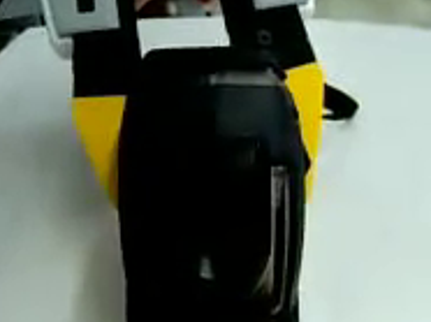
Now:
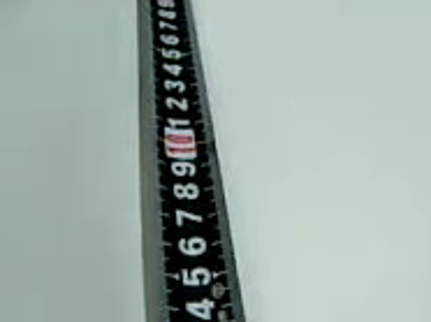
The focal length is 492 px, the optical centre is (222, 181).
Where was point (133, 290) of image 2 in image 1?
out of view
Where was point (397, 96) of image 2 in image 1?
out of view
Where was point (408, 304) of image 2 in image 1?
out of view
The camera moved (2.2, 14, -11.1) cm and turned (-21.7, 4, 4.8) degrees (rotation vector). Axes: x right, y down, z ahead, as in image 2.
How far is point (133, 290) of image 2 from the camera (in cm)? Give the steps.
Match in image 1: out of view, so can't triangulate
Depth ≈ 15.0 cm
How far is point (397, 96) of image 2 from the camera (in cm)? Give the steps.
Match in image 1: out of view, so can't triangulate
Depth ≈ 19.6 cm
